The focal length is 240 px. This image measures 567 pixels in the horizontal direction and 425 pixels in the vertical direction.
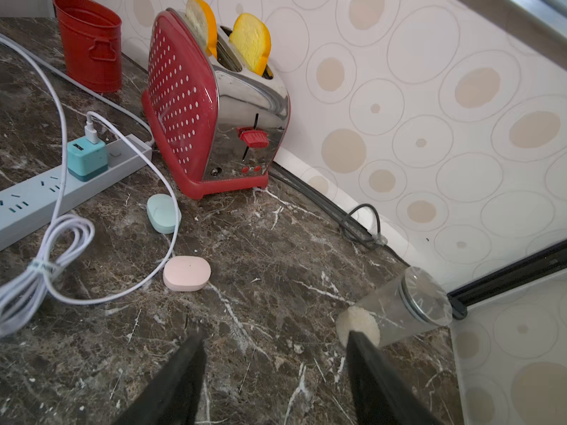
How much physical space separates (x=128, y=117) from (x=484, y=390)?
838 millimetres

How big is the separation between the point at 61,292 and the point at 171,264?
0.376ft

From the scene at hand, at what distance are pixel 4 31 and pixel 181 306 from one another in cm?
62.1

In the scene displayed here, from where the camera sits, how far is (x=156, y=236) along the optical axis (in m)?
0.34

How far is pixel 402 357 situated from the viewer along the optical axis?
0.42 meters

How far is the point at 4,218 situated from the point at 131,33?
1.792 ft

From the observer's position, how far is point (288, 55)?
0.50m

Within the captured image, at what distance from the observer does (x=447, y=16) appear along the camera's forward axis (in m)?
0.38

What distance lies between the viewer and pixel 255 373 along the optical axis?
300 mm

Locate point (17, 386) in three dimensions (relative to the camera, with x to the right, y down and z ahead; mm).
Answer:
(-239, 146, 206)

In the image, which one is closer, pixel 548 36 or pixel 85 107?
pixel 548 36

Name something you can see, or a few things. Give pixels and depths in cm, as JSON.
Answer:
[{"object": "pink case", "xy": [188, 272], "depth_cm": 30.8}, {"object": "toaster", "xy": [186, 111], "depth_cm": 33.6}, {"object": "table", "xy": [267, 257], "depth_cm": 41.2}, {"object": "jar", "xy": [400, 309], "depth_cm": 29.8}, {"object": "green case", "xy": [163, 214], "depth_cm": 34.1}]

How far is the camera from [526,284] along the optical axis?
1.668 ft

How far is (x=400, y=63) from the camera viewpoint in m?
0.43

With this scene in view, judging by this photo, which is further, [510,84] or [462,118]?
[462,118]

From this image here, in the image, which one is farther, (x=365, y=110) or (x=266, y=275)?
(x=365, y=110)

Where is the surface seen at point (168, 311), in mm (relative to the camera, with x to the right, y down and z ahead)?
(-146, 117, 296)

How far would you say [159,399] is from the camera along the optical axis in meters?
0.06
